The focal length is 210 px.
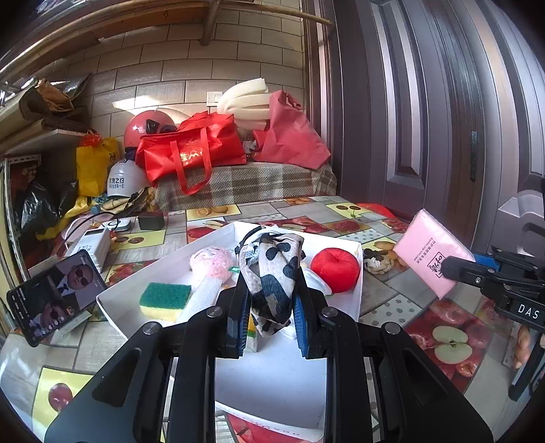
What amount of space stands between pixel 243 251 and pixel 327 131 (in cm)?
96.7

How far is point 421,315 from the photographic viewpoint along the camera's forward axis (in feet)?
0.66

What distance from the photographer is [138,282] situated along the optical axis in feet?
0.73

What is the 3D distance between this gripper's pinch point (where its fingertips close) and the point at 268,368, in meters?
0.10

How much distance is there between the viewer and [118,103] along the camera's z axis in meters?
0.74

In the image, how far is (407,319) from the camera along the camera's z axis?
201 mm

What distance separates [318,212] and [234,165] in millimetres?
390

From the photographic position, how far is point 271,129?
75.2cm

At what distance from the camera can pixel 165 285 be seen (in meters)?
0.22

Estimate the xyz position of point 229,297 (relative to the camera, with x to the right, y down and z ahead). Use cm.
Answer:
(-1.8, 3.4, 9.0)

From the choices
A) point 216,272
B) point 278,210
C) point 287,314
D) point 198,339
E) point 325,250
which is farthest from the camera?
point 278,210

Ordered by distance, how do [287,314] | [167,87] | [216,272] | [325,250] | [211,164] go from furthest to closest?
[167,87] → [211,164] → [325,250] → [216,272] → [287,314]

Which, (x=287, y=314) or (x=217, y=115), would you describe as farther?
(x=217, y=115)

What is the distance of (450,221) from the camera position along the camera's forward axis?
0.45m

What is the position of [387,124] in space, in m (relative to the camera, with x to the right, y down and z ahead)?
(0.533, -0.447, 0.763)

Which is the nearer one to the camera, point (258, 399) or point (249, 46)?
point (258, 399)

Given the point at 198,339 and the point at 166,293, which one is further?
the point at 166,293

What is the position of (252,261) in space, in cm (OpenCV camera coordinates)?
(-0.8, 1.8, 9.8)

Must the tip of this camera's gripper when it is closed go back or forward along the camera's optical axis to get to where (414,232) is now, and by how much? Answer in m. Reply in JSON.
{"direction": "forward", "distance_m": 0.022}

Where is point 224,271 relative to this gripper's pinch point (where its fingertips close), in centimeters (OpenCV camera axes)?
(-5.8, 2.7, 13.0)

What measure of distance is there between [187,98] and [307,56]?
689 millimetres

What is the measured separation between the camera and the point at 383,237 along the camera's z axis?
439mm

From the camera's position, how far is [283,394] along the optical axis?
0.13 metres

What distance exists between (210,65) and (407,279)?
1.23 metres

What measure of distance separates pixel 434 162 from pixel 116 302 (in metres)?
0.94

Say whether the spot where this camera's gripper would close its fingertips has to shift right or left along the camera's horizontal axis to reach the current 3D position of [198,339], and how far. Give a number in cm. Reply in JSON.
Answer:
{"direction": "left", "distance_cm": 2.4}

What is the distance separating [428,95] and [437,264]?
2.609 ft
